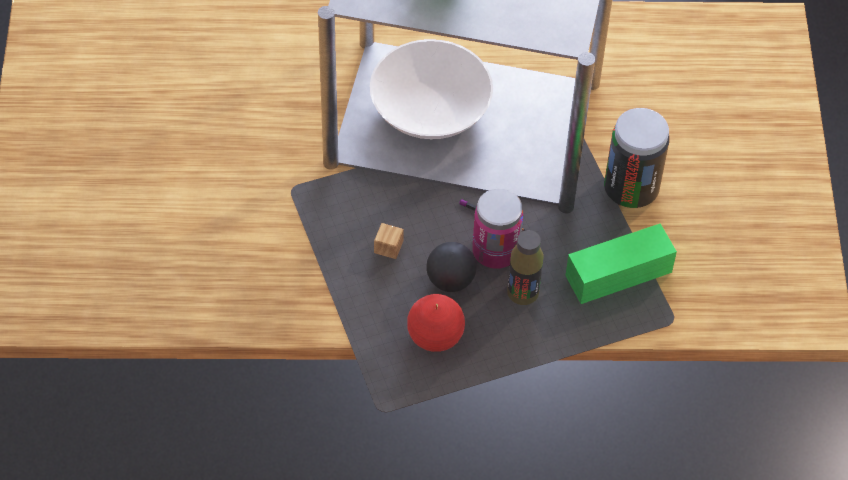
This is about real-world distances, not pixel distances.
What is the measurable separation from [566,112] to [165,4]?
61.7cm

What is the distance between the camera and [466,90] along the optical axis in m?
2.822

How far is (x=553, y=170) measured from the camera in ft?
9.052

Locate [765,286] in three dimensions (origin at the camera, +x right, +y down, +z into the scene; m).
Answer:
(0.460, 0.063, 2.666)

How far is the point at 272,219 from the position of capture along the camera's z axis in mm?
2711

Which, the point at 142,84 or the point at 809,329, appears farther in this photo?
the point at 142,84

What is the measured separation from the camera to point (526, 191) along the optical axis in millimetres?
2738

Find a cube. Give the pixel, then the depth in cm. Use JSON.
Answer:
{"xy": [388, 241], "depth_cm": 265.5}

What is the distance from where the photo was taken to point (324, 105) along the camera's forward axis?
104.04 inches

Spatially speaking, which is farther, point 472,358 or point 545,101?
point 545,101

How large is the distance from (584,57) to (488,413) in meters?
1.233

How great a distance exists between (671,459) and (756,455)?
15.3 centimetres

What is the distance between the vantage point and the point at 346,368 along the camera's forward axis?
362.0 cm

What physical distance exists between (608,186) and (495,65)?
272 mm

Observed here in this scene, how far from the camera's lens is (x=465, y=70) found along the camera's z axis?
2826 mm

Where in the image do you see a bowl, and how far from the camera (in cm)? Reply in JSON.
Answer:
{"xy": [431, 88], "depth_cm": 283.1}

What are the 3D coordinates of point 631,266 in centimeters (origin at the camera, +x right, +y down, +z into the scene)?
(27.4, 3.5, 261.7)

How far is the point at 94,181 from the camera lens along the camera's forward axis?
274.1 cm

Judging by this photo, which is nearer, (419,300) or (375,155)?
(419,300)
